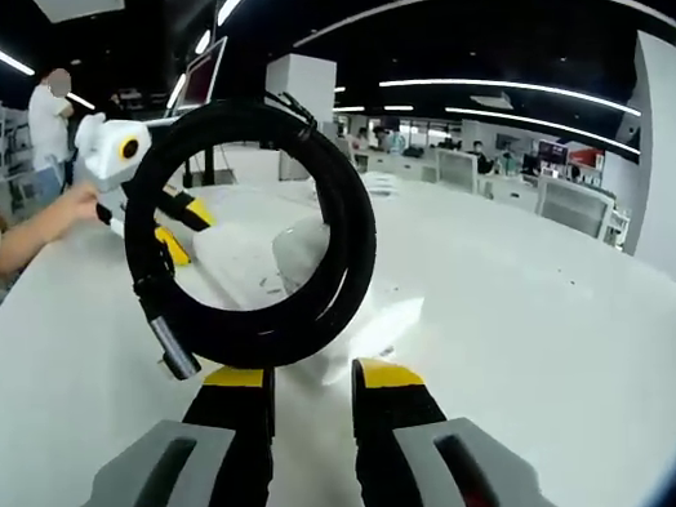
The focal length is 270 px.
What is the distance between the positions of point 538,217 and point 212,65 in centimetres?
107.5

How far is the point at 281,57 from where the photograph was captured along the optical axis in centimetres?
403.3

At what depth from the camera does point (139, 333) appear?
0.14 m

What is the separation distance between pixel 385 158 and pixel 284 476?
3.10 m

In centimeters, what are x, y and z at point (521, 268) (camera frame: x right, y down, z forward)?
(24.3, 2.2, 30.1)

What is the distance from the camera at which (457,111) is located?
4.49m

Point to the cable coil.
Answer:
(247, 232)

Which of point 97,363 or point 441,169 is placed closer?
point 97,363

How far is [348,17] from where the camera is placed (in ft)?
8.79

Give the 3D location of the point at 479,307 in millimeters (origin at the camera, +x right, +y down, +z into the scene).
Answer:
(127, 49, 219)

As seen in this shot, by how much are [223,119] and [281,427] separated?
132 mm

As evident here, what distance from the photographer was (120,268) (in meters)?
0.21

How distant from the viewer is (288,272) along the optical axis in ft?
0.39

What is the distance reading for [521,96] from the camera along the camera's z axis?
3.54m

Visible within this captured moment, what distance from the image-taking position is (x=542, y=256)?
14.03 inches

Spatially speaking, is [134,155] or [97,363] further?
[134,155]

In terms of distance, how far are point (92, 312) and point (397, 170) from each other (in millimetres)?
2904

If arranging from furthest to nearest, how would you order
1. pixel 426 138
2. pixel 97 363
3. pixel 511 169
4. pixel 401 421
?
pixel 426 138 → pixel 511 169 → pixel 97 363 → pixel 401 421
